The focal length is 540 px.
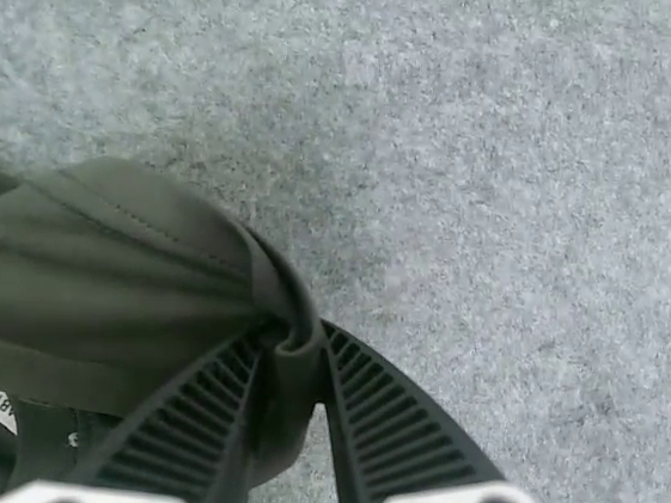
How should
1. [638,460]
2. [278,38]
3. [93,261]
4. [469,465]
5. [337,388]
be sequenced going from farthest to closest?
1. [638,460]
2. [278,38]
3. [93,261]
4. [337,388]
5. [469,465]

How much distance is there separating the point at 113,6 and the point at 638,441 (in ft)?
1.081

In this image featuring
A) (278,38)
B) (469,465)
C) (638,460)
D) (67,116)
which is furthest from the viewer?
(638,460)

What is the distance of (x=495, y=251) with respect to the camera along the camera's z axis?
0.276 metres

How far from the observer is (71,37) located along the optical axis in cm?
21.5

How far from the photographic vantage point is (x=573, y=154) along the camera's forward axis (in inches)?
12.23

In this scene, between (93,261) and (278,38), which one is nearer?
(93,261)

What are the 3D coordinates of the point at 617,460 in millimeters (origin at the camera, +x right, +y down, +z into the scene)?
(145, 107, 279)

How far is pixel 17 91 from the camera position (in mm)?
204

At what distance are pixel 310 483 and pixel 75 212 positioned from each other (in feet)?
0.446

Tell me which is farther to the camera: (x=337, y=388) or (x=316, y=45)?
(x=316, y=45)

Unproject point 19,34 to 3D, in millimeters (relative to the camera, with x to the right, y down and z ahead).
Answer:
(-122, -84, 208)

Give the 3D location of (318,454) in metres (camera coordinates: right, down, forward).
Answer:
(-0.007, 0.083, 0.221)

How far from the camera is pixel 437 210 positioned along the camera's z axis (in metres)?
0.267

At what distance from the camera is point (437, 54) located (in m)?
0.286

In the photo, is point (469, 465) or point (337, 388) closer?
point (469, 465)

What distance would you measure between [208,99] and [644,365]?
0.878ft

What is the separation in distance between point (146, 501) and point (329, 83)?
217 millimetres

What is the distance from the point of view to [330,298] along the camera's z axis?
0.776 feet

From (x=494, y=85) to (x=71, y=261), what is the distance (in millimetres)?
235

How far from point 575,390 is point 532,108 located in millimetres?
155

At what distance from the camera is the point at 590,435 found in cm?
27.6

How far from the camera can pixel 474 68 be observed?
29.4 cm
